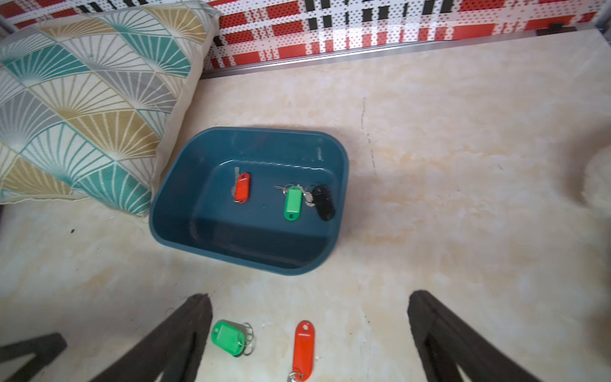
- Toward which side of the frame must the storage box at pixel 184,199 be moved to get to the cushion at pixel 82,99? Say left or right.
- Left
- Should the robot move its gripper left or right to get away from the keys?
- Right
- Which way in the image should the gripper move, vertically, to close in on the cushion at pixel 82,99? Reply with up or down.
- Up
